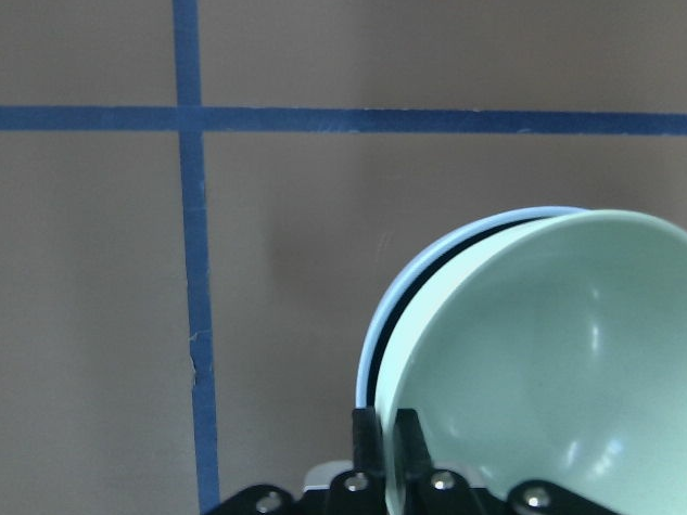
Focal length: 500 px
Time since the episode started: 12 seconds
**Question:** How far from the camera would you say the green bowl located at x=550, y=367 is? Answer in a sentence.
**Answer:** The camera is separated from the green bowl located at x=550, y=367 by 0.189 m.

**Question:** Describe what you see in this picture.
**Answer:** A black gripper is at the rim of a pale green bowl that sits over a light blue one, on a brownish-grey surface marked with crossing strips of blue tape.

**Question:** Please estimate how far the green bowl located at x=550, y=367 lies from pixel x=565, y=158. Answer in a sentence.
**Answer:** The green bowl located at x=550, y=367 and pixel x=565, y=158 are 0.096 m apart.

**Question:** Tell me how far into the scene pixel x=568, y=28 sits, measured from the camera. Tell me briefly.
**Answer:** The distance between the lens and pixel x=568, y=28 is 0.217 m.

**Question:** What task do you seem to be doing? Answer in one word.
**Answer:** Stacking

**Question:** Distance from pixel x=568, y=28 to pixel x=163, y=90? Tell me briefly.
**Answer:** distance from pixel x=163, y=90 to pixel x=568, y=28 is roughly 0.174 m

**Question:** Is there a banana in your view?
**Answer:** No, there is no banana in view.

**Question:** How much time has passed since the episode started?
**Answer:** 12 seconds have passed since the episode started.

